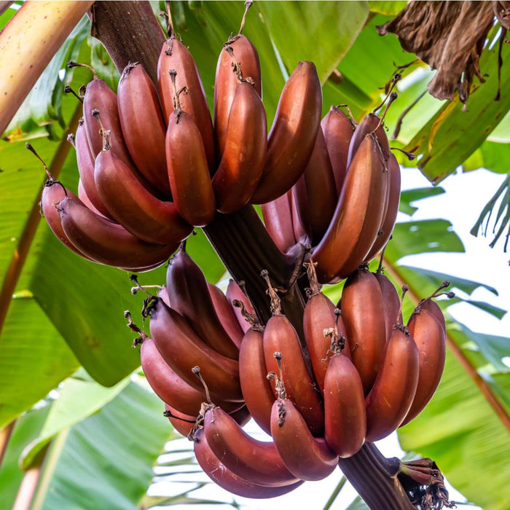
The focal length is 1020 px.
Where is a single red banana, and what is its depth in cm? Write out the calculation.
Pixel: (354, 216)
Opposite edges: (331, 281), (376, 138)
Size in the image = √((376 − 331)² + (281 − 138)²) = 150 px
Actual size ≈ 15.3 cm
Distance = focal length × actual size ÷ size in the image = 1020 × 15.3 ÷ 150 = 104.0 cm
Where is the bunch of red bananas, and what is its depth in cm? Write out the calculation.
Pixel: (222, 165)
Opposite edges: (50, 179), (397, 173)
Size in the image = √((397 − 50)² + (179 − 173)²) = 347 px
Actual size ≈ 34.7 cm
Distance = focal length × actual size ÷ size in the image = 1020 × 34.7 ÷ 347 = 102.0 cm
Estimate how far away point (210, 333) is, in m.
1.099
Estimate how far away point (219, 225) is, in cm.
104.8
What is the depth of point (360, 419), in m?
0.980
